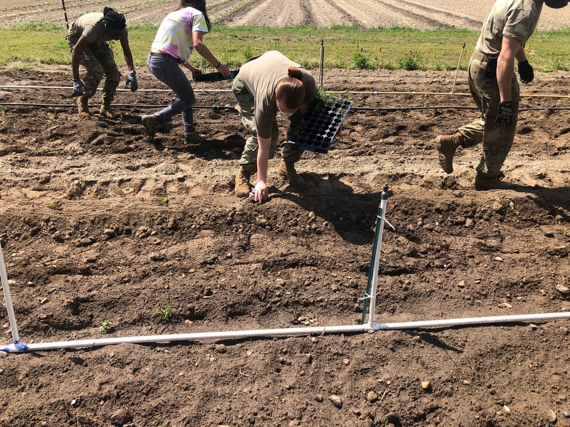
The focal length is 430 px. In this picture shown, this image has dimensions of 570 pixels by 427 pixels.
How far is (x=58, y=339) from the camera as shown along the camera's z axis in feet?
10.1

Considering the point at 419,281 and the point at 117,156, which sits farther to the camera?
the point at 117,156

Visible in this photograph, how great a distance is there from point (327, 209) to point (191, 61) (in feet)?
26.4

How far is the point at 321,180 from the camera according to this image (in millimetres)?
4988

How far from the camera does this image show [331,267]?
12.0 feet

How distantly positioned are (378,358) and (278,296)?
0.91 meters

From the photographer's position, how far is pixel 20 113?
673 centimetres

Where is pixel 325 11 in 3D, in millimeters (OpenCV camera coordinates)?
(2770, -13774, 29078)

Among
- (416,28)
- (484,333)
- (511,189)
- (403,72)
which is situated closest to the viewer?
(484,333)

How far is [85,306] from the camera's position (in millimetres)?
3270

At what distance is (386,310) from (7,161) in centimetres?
490

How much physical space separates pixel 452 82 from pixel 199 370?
790 cm

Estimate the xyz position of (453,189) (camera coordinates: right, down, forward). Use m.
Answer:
(1.91, -0.27, 4.84)

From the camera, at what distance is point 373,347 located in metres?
2.90

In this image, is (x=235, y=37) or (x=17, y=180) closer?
(x=17, y=180)

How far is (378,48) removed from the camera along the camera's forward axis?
13.2m

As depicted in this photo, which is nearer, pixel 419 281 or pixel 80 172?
pixel 419 281

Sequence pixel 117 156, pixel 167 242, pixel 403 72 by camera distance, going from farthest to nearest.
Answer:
1. pixel 403 72
2. pixel 117 156
3. pixel 167 242

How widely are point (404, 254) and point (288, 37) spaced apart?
1461 centimetres

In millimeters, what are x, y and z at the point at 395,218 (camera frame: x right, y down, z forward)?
(1059, 46, 4105)

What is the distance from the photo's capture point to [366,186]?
15.8 ft

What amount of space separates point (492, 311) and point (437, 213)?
119 cm

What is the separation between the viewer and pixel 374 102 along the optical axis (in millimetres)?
7234
